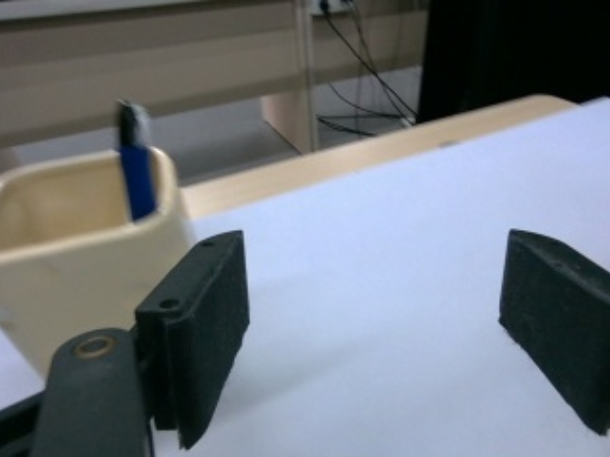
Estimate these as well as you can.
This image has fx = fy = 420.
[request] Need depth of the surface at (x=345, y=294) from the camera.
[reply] approx. 29.0 centimeters
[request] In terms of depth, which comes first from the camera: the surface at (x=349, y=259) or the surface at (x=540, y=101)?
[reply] the surface at (x=349, y=259)
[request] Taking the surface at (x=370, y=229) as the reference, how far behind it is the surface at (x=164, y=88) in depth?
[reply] approx. 115.1 centimeters
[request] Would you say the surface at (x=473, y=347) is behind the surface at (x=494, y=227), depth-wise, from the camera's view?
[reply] nope
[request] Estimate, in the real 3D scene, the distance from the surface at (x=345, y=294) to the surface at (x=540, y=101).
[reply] approx. 50.1 centimeters
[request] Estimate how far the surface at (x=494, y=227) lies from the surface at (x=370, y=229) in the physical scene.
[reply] approx. 10.4 centimeters
